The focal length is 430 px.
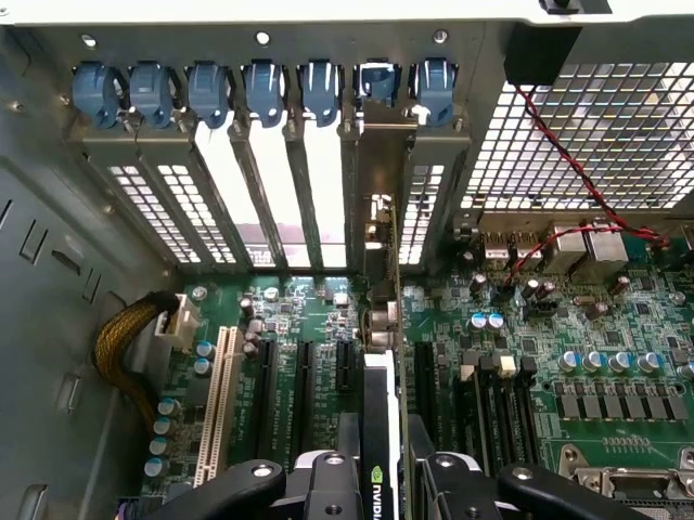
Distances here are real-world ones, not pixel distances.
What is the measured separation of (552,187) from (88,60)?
20.4 centimetres

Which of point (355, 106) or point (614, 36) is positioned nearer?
point (614, 36)

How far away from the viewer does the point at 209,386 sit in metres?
0.219

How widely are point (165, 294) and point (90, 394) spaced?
51 mm

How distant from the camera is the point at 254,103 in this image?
149 millimetres

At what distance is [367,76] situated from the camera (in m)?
0.146

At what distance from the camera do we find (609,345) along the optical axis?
0.226m

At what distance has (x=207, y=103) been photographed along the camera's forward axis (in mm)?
150

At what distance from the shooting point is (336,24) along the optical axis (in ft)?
0.403

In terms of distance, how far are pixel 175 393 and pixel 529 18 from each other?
0.220m

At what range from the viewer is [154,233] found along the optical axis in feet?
0.699

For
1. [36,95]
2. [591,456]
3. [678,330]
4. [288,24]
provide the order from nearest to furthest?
[288,24] < [36,95] < [591,456] < [678,330]

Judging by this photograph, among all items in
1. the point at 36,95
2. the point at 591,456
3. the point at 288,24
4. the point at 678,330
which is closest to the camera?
the point at 288,24

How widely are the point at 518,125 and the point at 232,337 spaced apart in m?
0.167

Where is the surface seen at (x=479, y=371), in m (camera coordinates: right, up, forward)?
(0.065, -0.051, 0.206)

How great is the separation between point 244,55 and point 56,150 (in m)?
0.078

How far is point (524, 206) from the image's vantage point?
22.3 centimetres

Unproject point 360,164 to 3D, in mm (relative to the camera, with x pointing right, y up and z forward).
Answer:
(6, 39, 165)

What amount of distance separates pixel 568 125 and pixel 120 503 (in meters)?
0.243

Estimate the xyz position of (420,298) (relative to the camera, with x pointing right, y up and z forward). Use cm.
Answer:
(4.2, -1.9, 24.3)

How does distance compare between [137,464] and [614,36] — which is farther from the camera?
[137,464]

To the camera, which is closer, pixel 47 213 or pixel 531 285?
pixel 47 213

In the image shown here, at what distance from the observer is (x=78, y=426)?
0.168 meters
